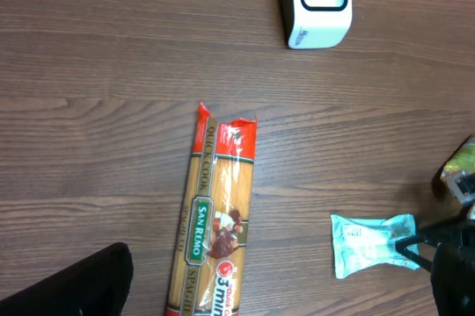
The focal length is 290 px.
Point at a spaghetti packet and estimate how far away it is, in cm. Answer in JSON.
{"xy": [207, 275], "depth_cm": 32.7}
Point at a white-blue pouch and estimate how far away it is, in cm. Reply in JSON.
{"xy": [365, 237], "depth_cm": 42.4}
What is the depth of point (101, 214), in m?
0.342
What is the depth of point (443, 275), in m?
0.081
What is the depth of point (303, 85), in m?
0.438
